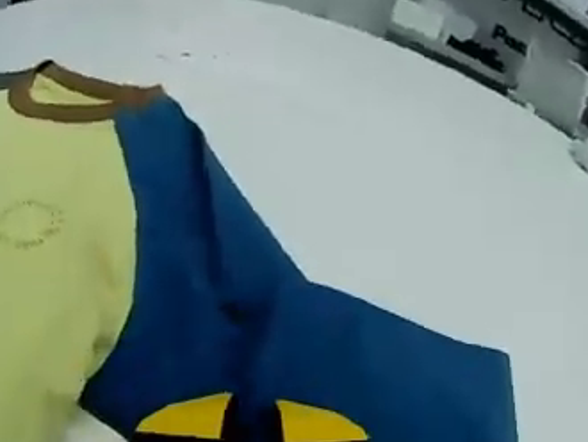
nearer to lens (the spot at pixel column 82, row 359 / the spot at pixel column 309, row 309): The spot at pixel column 82, row 359
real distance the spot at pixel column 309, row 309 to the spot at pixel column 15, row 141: 19.7 cm
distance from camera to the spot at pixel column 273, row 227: 19.2 cm
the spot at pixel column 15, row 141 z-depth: 18.0 cm
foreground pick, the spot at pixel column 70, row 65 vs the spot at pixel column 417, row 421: The spot at pixel column 417, row 421
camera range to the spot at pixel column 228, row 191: 19.1 cm
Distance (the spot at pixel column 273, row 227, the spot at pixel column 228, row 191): 2.9 cm
